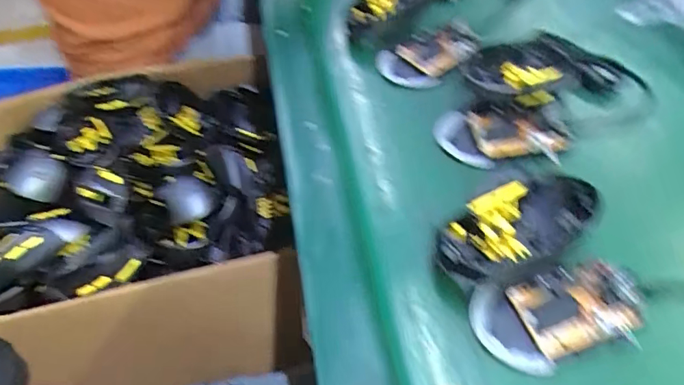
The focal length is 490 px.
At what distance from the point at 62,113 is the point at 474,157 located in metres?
0.573

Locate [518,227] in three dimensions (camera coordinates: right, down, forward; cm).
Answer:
(13.0, 2.5, 36.0)

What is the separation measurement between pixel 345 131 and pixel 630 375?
344 mm

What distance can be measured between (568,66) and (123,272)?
0.480m

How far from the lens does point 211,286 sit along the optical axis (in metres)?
0.495

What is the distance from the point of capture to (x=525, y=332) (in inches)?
12.55

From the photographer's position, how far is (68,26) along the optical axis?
2.345ft

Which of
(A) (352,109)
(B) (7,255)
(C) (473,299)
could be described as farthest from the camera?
(B) (7,255)

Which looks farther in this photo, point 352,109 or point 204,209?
point 204,209

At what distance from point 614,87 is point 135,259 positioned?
19.53 inches

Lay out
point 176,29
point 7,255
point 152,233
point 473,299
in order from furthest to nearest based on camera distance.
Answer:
point 176,29, point 152,233, point 7,255, point 473,299

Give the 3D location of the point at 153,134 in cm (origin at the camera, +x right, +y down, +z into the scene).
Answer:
(-27.9, -8.6, 72.5)

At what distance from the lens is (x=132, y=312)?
489 millimetres

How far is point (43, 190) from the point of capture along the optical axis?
23.06 inches

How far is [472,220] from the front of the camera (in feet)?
1.140

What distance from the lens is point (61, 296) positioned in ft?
1.637

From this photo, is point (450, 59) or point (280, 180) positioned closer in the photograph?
point (450, 59)

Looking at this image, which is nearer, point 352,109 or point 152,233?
point 352,109

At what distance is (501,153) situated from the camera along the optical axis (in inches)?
16.25

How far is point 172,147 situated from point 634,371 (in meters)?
0.590

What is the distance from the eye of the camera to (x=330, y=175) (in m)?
0.410

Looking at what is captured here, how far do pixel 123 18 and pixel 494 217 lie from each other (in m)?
0.633

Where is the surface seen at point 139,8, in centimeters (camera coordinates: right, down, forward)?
(-29.7, -27.0, 71.9)
